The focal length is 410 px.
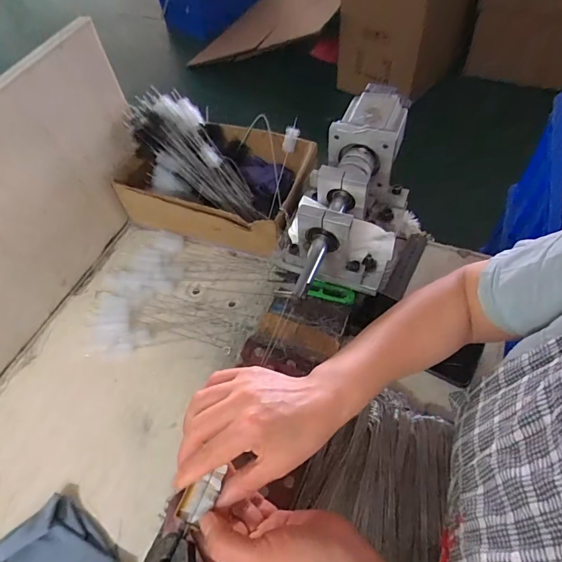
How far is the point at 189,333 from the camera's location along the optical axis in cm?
57.5

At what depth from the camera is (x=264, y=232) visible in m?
0.573

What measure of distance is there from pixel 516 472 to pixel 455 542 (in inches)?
3.08

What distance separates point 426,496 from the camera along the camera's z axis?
16.83 inches

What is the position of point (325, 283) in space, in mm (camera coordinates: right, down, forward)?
(58, 3, 539)

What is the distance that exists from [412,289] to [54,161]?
53.5 cm

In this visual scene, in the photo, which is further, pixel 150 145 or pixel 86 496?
pixel 150 145

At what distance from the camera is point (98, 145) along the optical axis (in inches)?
23.96

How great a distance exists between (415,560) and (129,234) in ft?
1.981

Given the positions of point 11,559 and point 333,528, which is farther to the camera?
point 11,559

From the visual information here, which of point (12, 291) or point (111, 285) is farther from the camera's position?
point (111, 285)

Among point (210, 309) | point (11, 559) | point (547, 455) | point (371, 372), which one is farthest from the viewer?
point (210, 309)

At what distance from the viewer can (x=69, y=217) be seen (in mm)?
605

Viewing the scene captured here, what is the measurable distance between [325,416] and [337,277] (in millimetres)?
236

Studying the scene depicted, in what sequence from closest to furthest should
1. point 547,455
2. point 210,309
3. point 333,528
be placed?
point 547,455
point 333,528
point 210,309

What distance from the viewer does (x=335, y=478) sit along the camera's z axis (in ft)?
1.365

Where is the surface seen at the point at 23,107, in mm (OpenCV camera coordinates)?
(-317, -213, 502)

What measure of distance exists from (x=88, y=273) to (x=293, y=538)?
530mm

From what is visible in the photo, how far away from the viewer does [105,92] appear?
0.586 metres

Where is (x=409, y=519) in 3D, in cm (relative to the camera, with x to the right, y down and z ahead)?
(13.1, 24.3, 41.4)

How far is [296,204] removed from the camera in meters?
0.608

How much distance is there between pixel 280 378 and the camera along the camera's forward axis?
1.110 ft

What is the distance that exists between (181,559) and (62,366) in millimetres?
356
